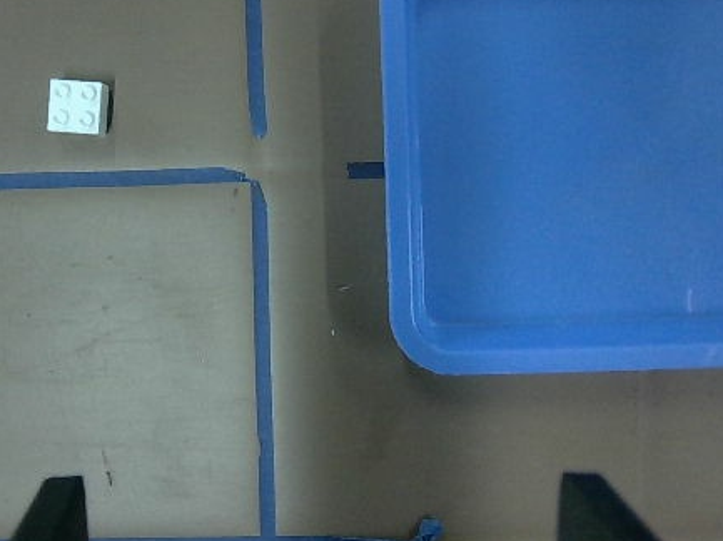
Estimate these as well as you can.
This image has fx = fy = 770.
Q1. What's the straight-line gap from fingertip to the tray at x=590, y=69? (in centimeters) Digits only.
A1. 39.6

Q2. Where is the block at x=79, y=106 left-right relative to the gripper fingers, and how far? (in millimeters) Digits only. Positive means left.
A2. 131

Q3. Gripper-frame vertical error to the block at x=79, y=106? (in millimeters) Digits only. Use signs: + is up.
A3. 82

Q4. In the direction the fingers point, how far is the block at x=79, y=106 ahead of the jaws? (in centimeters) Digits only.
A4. 33.1

